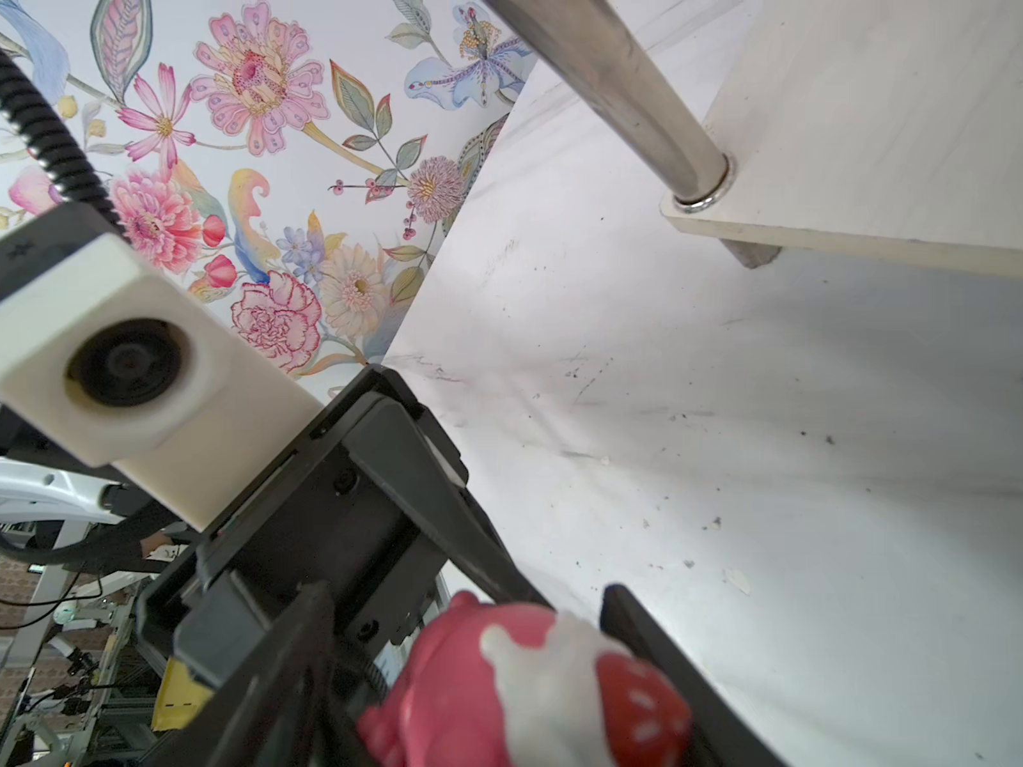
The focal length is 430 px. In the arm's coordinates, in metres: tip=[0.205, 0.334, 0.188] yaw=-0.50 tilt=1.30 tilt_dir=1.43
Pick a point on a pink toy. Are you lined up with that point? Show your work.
Pink toy: at (518, 688)
Spot straight below the gripper: (780, 655)
Gap right in the image ≈ 0.030 m, ignoring height (the point only appears left of the landing spot because of the viewpoint)
Gap up in the image ≈ -0.014 m
Image right, in the arm's axes = (cos(yaw), sin(yaw)) = (cos(-0.50), sin(-0.50)) = (0.878, -0.479)
Image up, in the arm's axes = (-sin(yaw), cos(yaw)) = (0.479, 0.878)
Move = gap right × image right + gap up × image up = 0.030 × (0.878, -0.479) + (-0.014) × (0.479, 0.878) = (0.020, -0.027) m
Goal = tip + move = (0.205, 0.334) + (0.020, -0.027) = (0.225, 0.307) m
Distance to move = √(0.020² + (-0.027)²) = 0.034 m
Lined up (within 0.02 m)? 0.034 ≥ 0.02, so no
